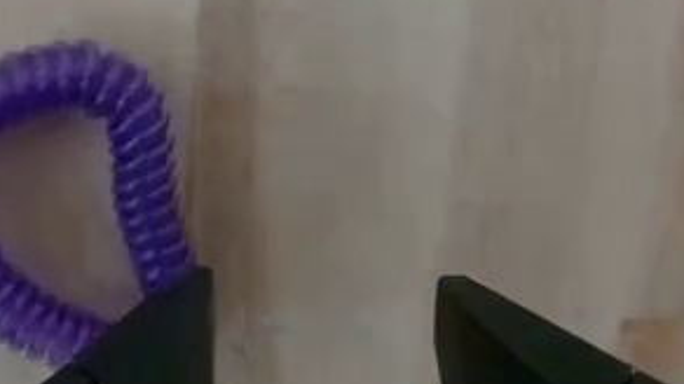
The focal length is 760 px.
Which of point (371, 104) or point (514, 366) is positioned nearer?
point (514, 366)

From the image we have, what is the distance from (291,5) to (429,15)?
26mm

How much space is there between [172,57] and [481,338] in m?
0.06

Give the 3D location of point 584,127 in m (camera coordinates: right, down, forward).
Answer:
(0.047, -0.013, 0.154)

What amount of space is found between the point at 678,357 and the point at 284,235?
0.334ft

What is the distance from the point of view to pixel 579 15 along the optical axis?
148 mm

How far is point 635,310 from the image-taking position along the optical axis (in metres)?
0.17

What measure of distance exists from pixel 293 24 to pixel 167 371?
0.07 metres

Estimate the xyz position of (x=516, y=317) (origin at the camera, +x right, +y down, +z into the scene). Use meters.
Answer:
(0.020, 0.015, 0.092)

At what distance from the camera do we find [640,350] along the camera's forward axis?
0.17m

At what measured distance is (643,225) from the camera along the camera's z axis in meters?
0.17

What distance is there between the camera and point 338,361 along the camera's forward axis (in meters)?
0.14

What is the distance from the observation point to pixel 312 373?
141 mm

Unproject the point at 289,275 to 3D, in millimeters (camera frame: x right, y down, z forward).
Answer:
(-10, 15, 135)

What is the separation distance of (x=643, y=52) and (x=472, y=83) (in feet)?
0.13

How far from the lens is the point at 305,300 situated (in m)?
0.14

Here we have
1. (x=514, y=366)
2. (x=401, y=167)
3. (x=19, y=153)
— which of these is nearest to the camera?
(x=514, y=366)

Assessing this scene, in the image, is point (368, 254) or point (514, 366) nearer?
point (514, 366)

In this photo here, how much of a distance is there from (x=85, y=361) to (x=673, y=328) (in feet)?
0.47

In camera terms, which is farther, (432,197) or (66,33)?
(432,197)

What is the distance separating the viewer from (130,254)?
0.12 metres

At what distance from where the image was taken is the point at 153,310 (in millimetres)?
88

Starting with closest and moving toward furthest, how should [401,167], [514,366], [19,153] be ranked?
[514,366]
[19,153]
[401,167]
